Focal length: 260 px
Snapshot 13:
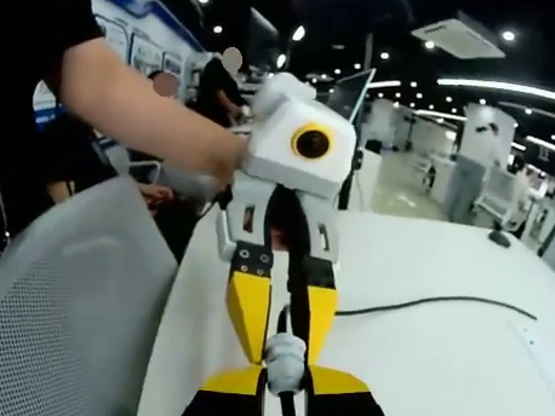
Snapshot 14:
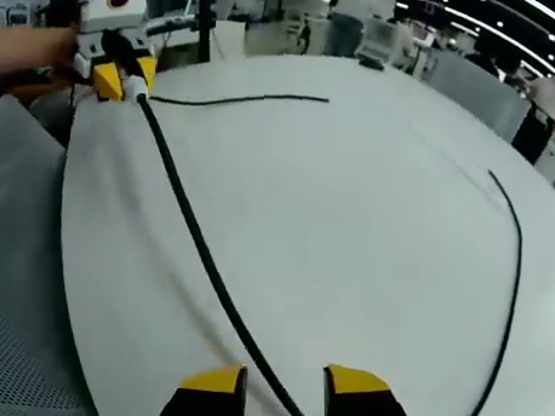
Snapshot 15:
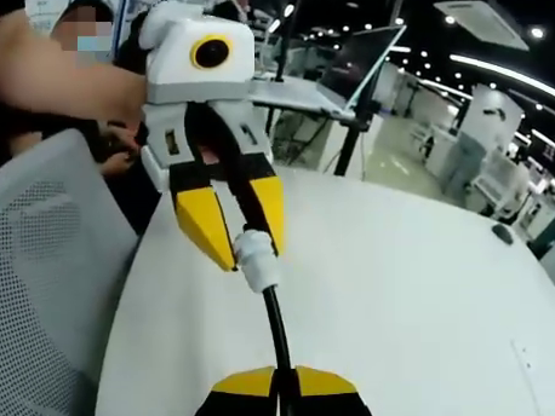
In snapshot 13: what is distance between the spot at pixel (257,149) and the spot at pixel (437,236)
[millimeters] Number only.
642
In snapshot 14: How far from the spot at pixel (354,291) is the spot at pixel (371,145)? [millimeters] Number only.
252
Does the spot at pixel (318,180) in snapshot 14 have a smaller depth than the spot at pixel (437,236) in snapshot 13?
yes
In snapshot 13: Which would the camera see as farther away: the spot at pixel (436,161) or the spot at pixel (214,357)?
spot at pixel (436,161)
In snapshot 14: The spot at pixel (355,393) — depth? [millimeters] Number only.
69
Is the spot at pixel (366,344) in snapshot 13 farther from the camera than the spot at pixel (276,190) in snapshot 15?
yes
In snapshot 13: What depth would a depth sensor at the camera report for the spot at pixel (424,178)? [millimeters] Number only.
4356
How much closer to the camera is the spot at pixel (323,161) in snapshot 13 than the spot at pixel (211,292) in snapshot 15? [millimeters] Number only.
73
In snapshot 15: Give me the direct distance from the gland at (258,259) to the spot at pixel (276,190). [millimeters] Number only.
51
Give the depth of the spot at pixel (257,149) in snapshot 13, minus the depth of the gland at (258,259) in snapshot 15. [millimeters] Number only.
54
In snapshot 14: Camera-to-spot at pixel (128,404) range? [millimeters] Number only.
115
